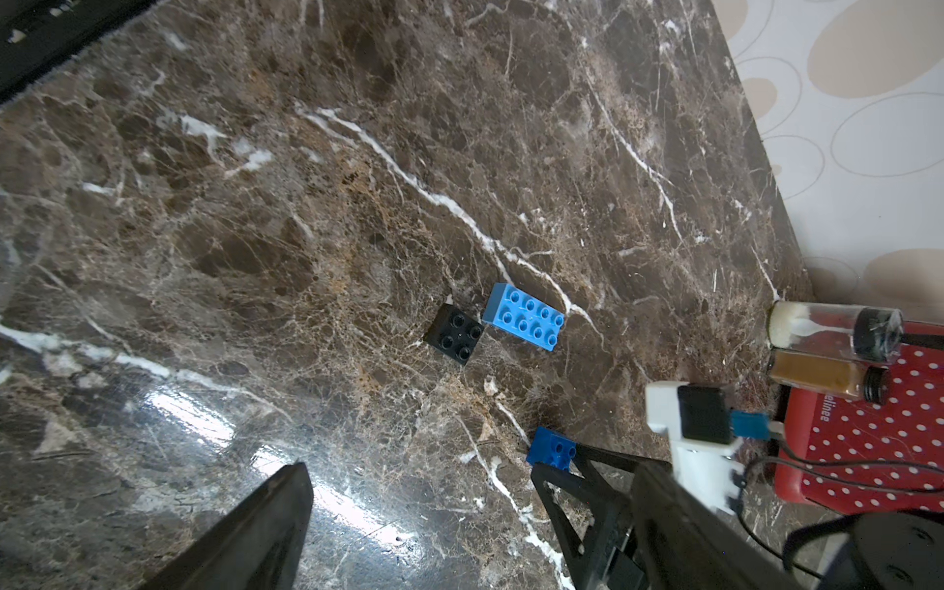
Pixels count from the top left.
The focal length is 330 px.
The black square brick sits 5.7 inches from the gripper's fingertips.
